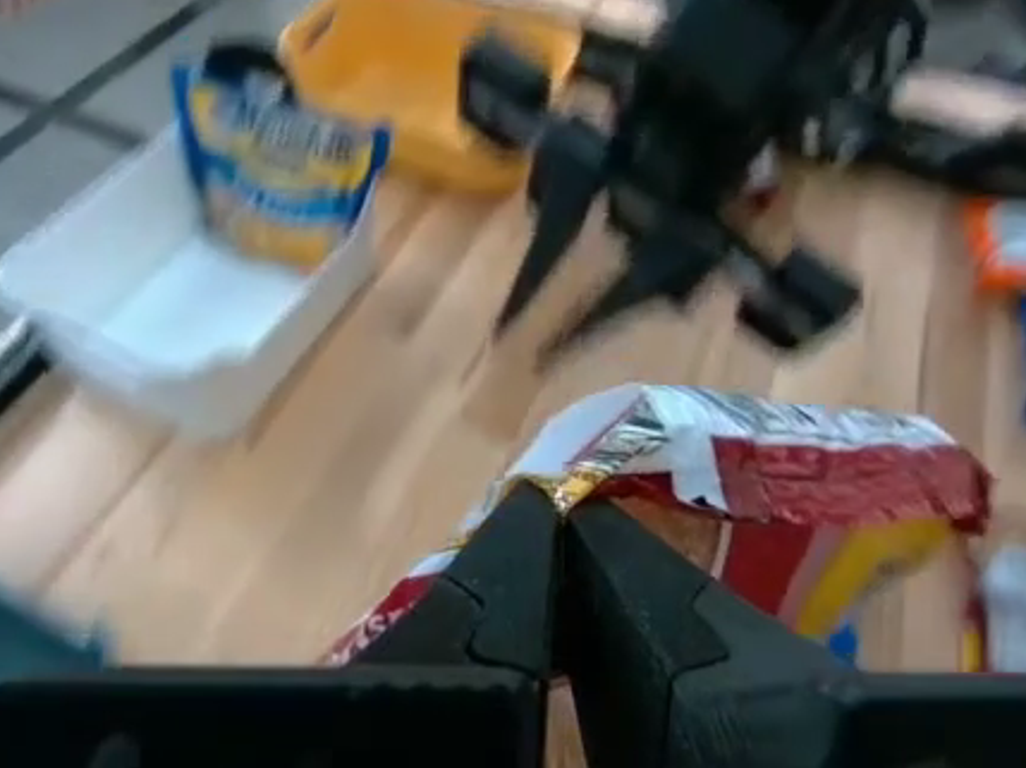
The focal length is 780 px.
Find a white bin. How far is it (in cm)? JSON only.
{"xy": [180, 324], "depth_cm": 49.2}
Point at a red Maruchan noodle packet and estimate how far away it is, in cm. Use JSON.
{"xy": [807, 498], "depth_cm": 12.5}
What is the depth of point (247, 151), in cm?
47.4
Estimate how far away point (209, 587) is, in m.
0.393
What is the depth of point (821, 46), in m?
0.256
